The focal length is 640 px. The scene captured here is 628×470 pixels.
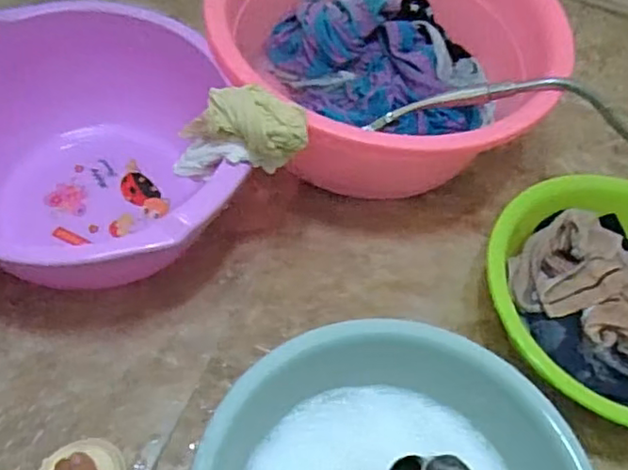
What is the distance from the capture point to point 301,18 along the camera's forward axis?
925mm

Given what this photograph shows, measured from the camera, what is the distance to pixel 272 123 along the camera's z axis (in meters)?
0.67

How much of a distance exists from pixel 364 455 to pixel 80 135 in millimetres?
539

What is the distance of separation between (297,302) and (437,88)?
0.36 meters

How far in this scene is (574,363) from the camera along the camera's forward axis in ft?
2.46

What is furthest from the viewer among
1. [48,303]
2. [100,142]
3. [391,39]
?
[391,39]

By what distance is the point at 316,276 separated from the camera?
32.62 inches

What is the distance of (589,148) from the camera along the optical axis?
1001mm

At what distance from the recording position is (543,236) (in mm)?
808

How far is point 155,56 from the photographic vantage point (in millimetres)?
870

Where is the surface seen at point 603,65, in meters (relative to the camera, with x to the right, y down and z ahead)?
(0.481, -0.282, 1.096)

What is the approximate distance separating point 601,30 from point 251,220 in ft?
2.45

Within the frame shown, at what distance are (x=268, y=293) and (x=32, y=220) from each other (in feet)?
1.02

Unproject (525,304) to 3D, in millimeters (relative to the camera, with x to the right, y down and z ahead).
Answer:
(253, 84, 776)

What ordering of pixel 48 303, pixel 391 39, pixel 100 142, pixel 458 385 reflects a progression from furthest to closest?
pixel 391 39 > pixel 100 142 > pixel 48 303 > pixel 458 385

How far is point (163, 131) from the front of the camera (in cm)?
90.2

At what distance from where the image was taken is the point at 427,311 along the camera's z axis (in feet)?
2.67

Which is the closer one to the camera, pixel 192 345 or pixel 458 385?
pixel 458 385

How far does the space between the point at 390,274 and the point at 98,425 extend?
1.328 feet

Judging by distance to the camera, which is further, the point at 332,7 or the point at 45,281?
the point at 332,7

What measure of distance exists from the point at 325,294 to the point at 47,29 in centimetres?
47.4

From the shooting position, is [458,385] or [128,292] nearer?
[458,385]

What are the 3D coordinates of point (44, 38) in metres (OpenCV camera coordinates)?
(-0.329, -0.240, 0.770)
